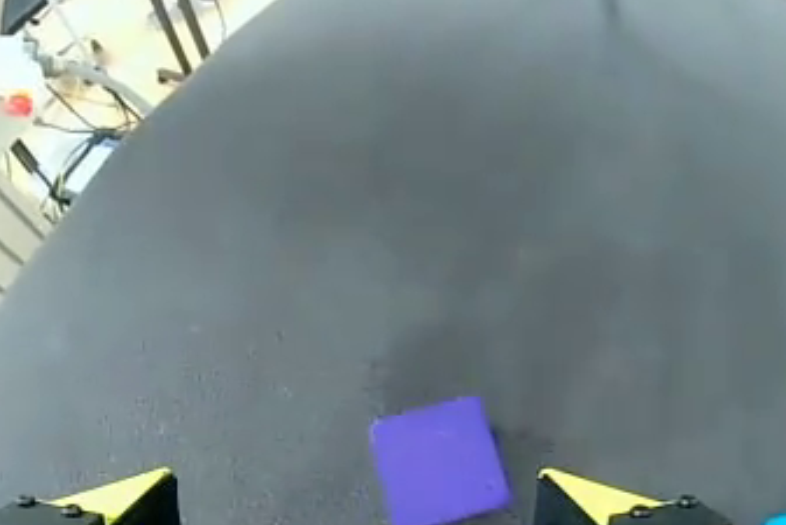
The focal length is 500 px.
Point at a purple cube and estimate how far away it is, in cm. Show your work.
Pixel: (439, 463)
Opposite edges: (381, 479), (496, 449)
Span in pixels = sqrt((496 - 381)**2 + (479 - 449)**2) = 119 px
Physical span ~ 3.0 cm
Distance from the camera = focal length * physical span / span in pixels = 500 * 3.0 / 119 = 12.6 cm
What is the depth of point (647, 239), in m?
0.174
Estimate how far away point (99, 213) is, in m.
0.214
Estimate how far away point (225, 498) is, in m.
0.148
